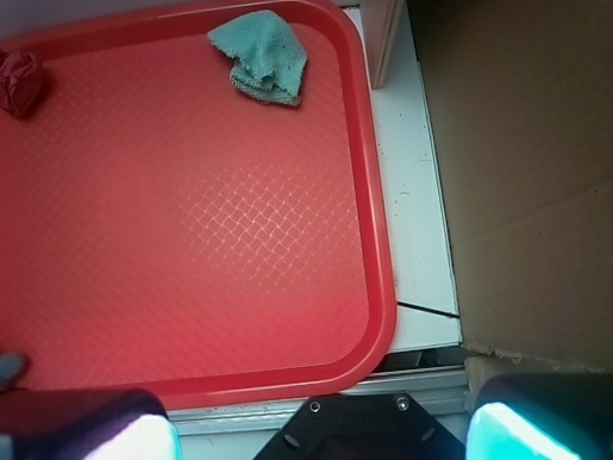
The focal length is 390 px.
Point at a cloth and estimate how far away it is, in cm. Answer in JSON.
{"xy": [268, 53], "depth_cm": 28.0}
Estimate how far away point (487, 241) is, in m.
0.237
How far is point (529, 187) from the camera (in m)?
0.188
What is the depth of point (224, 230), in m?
0.300
